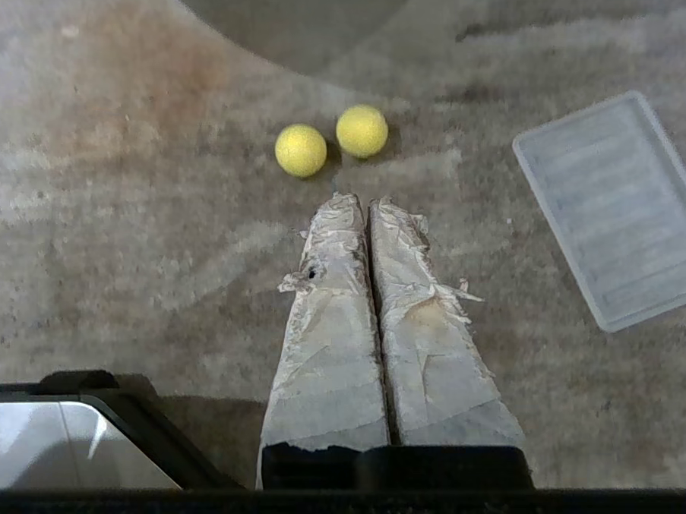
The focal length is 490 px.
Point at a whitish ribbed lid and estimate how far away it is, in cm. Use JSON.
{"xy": [624, 209], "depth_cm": 62.6}
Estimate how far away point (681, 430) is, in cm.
58.1
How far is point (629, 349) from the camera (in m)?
0.601
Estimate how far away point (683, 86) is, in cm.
64.6
